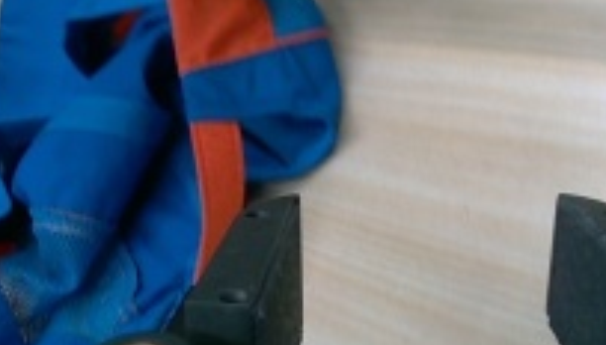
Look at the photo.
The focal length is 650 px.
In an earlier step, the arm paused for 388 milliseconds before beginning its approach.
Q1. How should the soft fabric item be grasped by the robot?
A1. It should be pinched gently at a raised fold and lifted slowly so that it does not snag or slip.

Q2. So how far is the spot located at <102, 188> from the point at <66, 117>? Answer in m.
A2. 0.033 m

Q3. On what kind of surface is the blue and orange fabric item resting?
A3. The blue and orange fabric item is resting on a light surface with a wood-like grain.

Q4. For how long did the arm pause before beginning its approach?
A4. 388 milliseconds

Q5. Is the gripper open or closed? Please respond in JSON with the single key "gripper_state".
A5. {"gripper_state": "open"}

